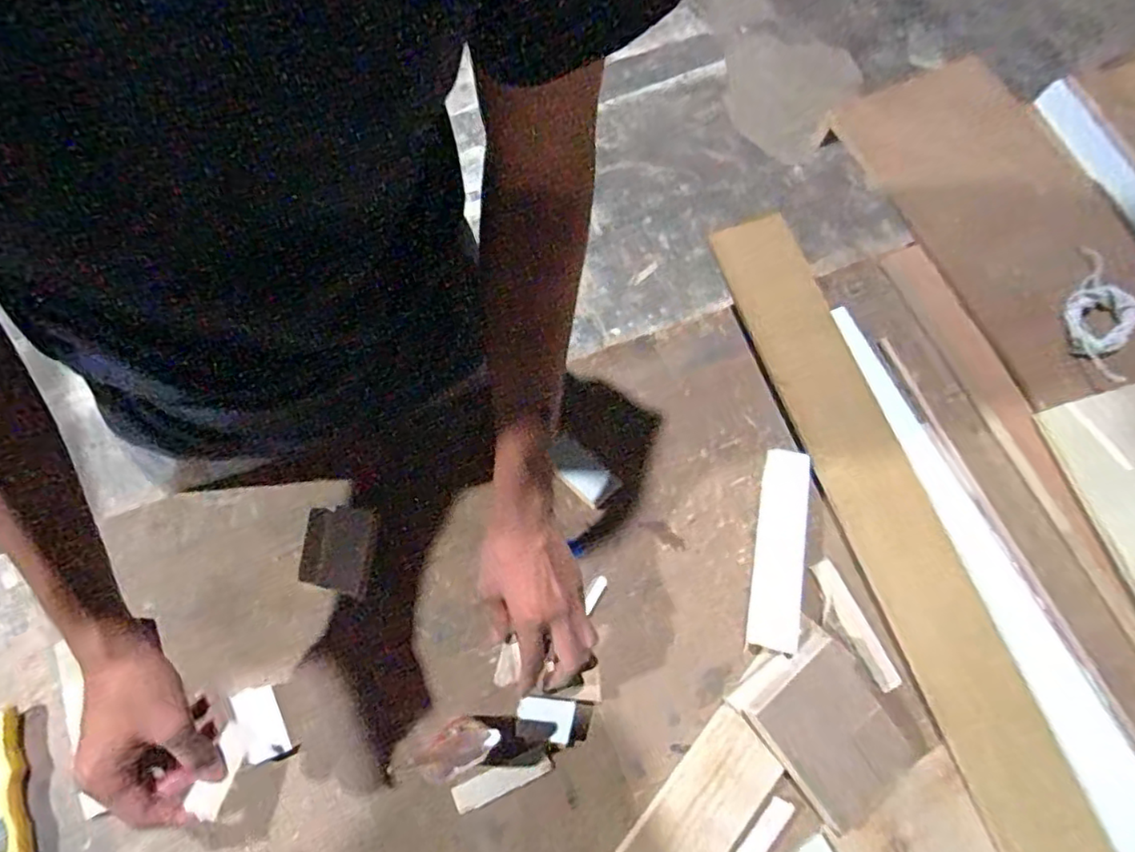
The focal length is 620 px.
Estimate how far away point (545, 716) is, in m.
0.558
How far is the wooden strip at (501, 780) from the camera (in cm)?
55.3
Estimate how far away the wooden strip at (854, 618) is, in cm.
60.9
